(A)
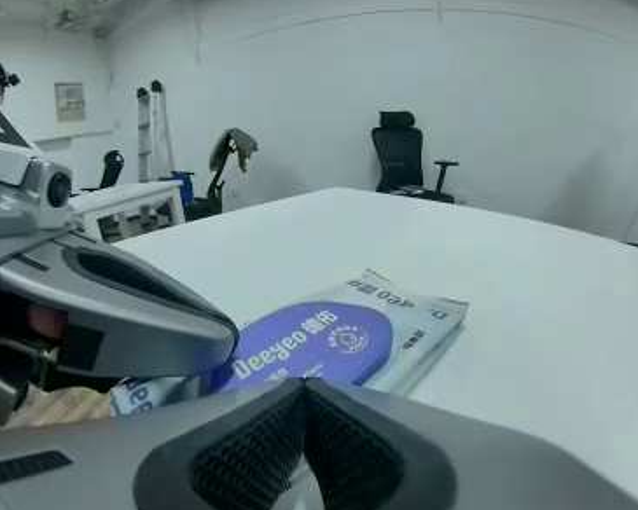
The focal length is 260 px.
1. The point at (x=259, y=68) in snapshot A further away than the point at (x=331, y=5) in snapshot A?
yes
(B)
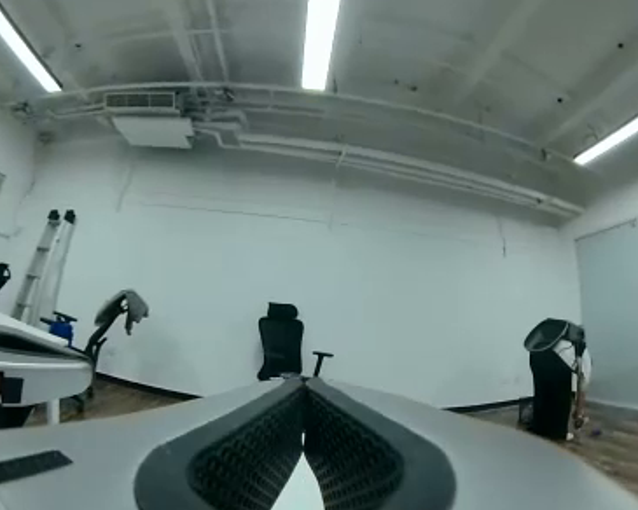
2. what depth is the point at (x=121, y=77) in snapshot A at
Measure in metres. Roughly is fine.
2.6
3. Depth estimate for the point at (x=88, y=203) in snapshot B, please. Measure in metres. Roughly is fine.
2.5
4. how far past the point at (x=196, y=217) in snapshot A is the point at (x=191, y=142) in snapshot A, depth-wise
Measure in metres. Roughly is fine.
0.4
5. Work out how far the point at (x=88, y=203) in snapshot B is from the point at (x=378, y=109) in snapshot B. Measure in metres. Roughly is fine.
3.6
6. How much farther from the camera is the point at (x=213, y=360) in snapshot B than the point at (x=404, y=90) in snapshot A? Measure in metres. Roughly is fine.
0.4
